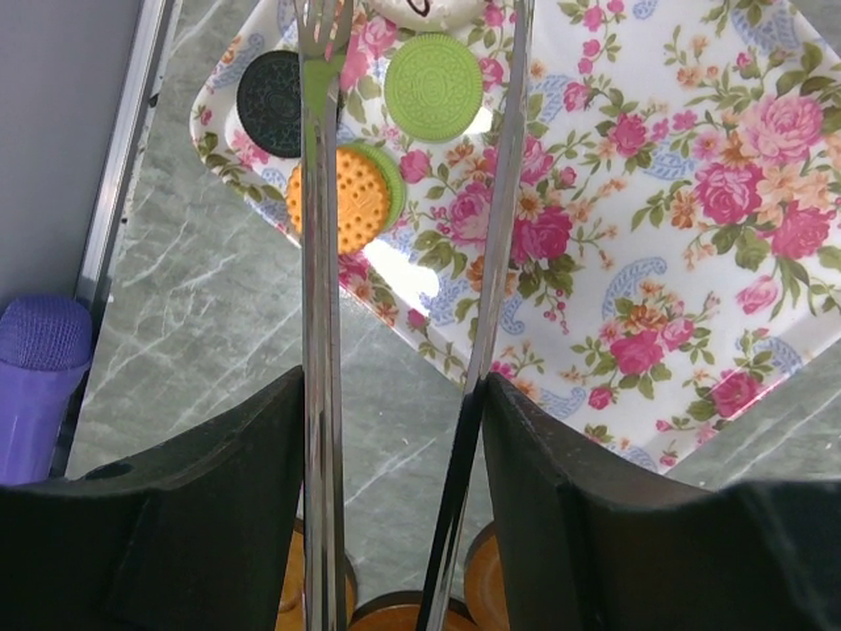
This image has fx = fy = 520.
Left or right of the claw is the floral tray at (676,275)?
right
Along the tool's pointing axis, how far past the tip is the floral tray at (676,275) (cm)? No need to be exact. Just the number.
10
